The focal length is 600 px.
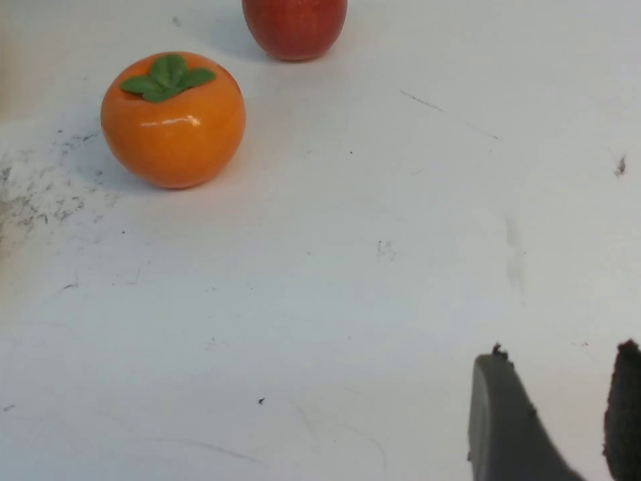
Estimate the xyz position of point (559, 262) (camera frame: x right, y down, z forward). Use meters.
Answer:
(0.122, 0.011, 0.311)

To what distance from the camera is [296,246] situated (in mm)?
331

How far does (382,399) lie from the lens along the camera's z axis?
0.845ft

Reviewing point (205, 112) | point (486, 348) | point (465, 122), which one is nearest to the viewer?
point (486, 348)

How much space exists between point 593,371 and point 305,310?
131 mm

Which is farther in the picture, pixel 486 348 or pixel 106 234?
pixel 106 234

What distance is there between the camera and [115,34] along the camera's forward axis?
0.552 meters

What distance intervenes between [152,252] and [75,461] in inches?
4.82

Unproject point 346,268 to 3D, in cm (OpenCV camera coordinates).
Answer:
(1.3, 1.5, 31.7)

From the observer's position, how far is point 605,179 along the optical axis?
359 mm

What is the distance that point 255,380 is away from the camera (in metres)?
0.268

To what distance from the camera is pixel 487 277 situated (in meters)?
0.306

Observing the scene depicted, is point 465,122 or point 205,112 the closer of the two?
point 205,112

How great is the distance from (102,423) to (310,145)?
0.728 ft

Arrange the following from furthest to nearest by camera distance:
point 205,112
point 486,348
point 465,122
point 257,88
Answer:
point 257,88 → point 465,122 → point 205,112 → point 486,348

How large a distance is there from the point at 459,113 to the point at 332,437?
0.261 metres

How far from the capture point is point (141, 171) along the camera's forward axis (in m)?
0.356

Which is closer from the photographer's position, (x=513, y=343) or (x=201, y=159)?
(x=513, y=343)

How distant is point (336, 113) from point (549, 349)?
23.1cm

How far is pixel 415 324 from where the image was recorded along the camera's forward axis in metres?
0.287

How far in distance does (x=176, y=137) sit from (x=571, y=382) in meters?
0.235

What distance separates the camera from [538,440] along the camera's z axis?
83 mm

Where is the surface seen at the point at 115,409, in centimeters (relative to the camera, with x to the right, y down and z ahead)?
(-8.9, 7.3, 26.0)
